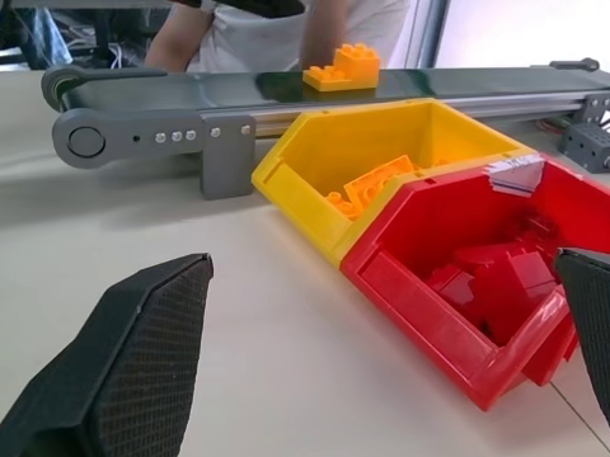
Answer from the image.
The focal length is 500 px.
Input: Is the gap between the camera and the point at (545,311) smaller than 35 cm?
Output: yes
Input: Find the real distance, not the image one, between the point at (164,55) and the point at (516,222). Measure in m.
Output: about 0.778 m
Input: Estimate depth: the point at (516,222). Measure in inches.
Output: about 14.3 in
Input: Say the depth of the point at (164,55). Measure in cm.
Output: about 94.3 cm
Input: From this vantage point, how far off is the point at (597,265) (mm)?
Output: about 85 mm
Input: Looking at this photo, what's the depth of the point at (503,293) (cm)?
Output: about 26.9 cm
